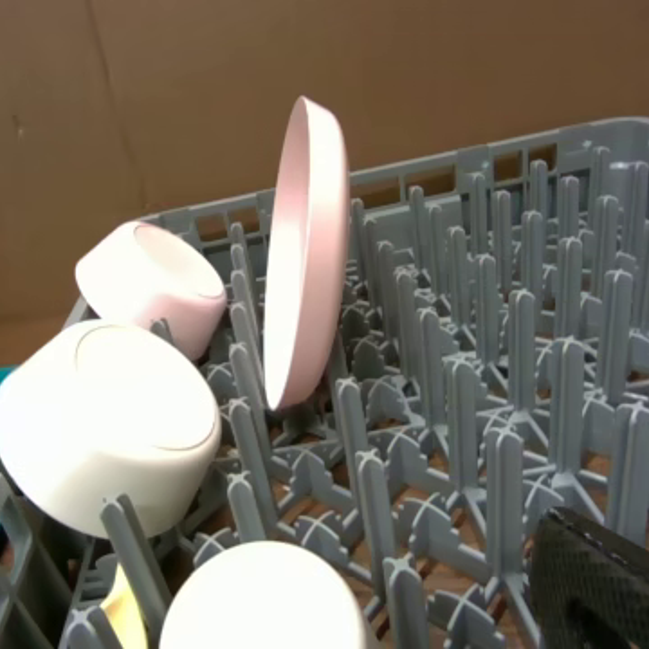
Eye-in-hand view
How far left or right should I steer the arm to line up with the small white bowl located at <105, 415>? 6.7cm left.
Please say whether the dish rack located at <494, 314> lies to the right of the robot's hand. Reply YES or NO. YES
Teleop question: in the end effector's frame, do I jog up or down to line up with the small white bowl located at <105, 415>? Move down.
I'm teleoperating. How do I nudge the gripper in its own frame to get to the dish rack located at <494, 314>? Move 16.4cm right, 8.9cm down and 29.2cm forward.
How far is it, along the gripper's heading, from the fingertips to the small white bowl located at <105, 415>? The small white bowl located at <105, 415>: 15.1cm.
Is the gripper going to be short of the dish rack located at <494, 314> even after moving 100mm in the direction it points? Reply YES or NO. YES
